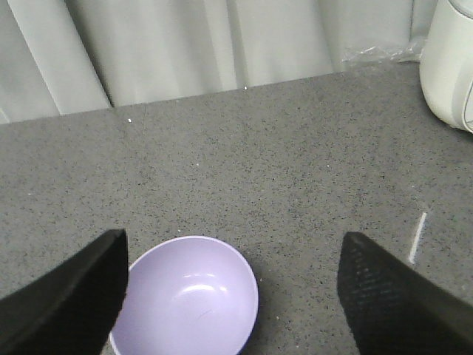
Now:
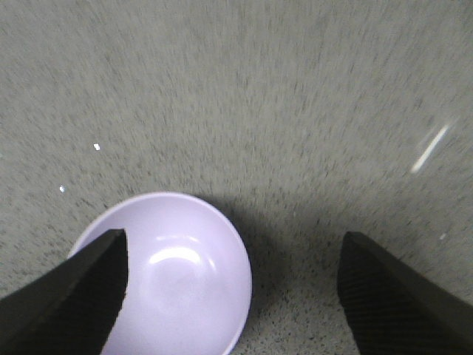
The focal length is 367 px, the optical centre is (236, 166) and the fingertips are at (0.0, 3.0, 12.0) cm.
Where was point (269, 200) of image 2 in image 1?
[271, 251]
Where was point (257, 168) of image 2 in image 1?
[261, 228]
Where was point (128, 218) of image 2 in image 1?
[161, 258]
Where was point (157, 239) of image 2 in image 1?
[183, 276]
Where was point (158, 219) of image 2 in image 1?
[184, 259]
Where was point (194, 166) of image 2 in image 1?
[210, 229]
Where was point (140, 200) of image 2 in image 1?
[169, 242]
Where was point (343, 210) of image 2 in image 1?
[331, 256]
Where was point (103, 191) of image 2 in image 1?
[138, 251]
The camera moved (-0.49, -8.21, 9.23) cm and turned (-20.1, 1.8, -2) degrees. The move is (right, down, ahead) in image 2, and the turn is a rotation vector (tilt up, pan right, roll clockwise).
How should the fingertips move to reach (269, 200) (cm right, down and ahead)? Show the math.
Match in image 1: (271, 251)
Lens distortion: small
Without the rotation = (271, 251) rotated by (20.1, -1.8, 2) degrees = (258, 121)
Shift in y = 121 - 200 = -79 px
Pixels from centre = 121 - 166 = -45 px
Depth = (focal length * move down - pixels from centre * move ahead) / shift = (367 * (-8.21) - (-45) * 9.23) / (-79) = (-3013.07 - (-415.35)) / (-79) = -2597.72 / (-79) = 32.9 cm
Right of the camera = (x - centre x) * depth / focal length = (269 - 236) * 32.9 / 367 = 3.0 cm
Down from the camera = (y - centre y) * depth / focal length = (200 - 166) * 32.9 / 367 = 3.0 cm
Offset = (right, down, depth) - fingertips = (3.0, 3.0, 32.9) - (0.0, 3.0, 12.0) = (3.0, 0.0, 20.9) cm
Between the fingers? no
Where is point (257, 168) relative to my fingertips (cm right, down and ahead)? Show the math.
Match in image 1: (261, 228)
Lens distortion: small
Without the rotation = (261, 228) rotated by (20.1, -1.8, 2) degrees = (249, 99)
Shift in y = 99 - 168 = -69 px
Pixels from centre = 99 - 166 = -67 px
Depth = (focal length * move down - pixels from centre * move ahead) / shift = (367 * (-8.21) - (-67) * 9.23) / (-69) = (-3013.07 - (-618.41)) / (-69) = -2394.66 / (-69) = 34.7 cm
Right of the camera = (x - centre x) * depth / focal length = (257 - 236) * 34.7 / 367 = 2.0 cm
Down from the camera = (y - centre y) * depth / focal length = (168 - 166) * 34.7 / 367 = 0.2 cm
Offset = (right, down, depth) - fingertips = (2.0, 0.2, 34.7) - (0.0, 3.0, 12.0) = (2.0, -2.8, 22.7) cm
Between the fingers? no
